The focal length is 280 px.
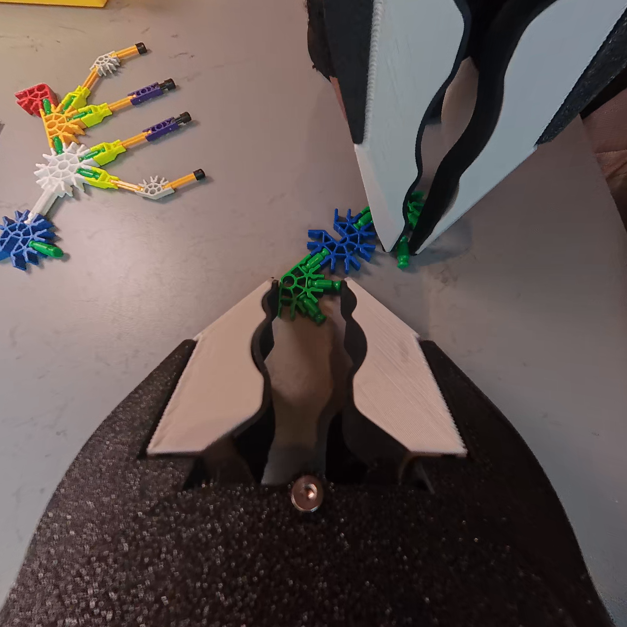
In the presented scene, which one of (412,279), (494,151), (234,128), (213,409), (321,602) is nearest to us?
(321,602)

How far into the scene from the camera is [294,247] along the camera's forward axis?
6.46 inches

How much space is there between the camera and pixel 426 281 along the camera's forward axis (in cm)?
15.4

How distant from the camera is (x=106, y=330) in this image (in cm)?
15.7

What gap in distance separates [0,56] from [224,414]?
0.35 meters

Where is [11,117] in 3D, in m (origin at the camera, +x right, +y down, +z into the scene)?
(-0.217, -0.141, 0.204)

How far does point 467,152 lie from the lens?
0.354 ft

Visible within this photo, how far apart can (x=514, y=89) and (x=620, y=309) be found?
5.00 inches

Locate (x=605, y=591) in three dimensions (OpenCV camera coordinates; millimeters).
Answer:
(116, 111, 114)

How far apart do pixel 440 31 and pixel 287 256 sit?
10.8 cm

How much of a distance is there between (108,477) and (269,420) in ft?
0.11

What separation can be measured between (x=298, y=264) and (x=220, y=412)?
0.324ft

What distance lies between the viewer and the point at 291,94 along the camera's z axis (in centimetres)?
19.5

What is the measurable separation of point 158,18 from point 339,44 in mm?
249

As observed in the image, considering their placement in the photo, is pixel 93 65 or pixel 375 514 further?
pixel 93 65

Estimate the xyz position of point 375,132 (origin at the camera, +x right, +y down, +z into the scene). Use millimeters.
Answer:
(22, -62, 98)

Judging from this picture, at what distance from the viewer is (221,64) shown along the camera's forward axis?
0.21m

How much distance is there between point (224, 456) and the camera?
0.06 metres

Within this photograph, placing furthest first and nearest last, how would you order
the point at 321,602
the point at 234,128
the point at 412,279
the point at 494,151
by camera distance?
the point at 234,128
the point at 412,279
the point at 494,151
the point at 321,602

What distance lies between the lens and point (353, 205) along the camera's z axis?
0.555 feet

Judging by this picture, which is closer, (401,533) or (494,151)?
(401,533)

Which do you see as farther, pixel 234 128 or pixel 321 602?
pixel 234 128

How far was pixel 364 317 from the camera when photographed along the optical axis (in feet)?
0.35
